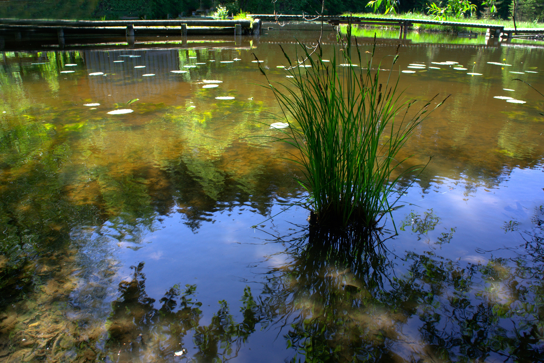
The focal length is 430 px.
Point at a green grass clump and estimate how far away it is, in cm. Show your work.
Position in the image: (345, 132)
Edge pixels: (339, 36), (363, 226)
Apparent span = sqrt((363 - 339)^2 + (226 - 36)^2) = 192 px
Real span ≈ 85.0 cm
Depth = focal length * real span / apparent span = 430 * 85.0 / 192 = 190.4 cm
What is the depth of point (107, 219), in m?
1.97
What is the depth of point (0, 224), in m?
1.90
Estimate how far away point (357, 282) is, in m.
1.64
